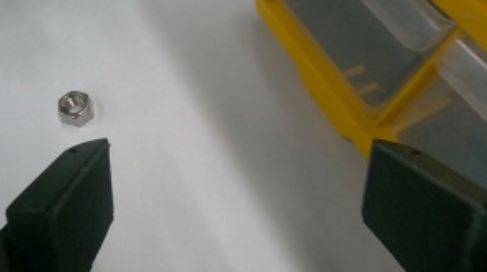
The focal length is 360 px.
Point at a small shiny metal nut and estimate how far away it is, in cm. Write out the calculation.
Position in the image: (75, 108)
Opposite edges: (59, 108), (92, 108)
Apparent size = 92 - 59 = 33 px
Real size: about 2.2 cm
Depth = focal length * real size / apparent size = 360 * 2.2 / 33 = 24.0 cm
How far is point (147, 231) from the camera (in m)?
0.217
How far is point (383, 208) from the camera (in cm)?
9.1
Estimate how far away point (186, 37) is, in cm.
28.4
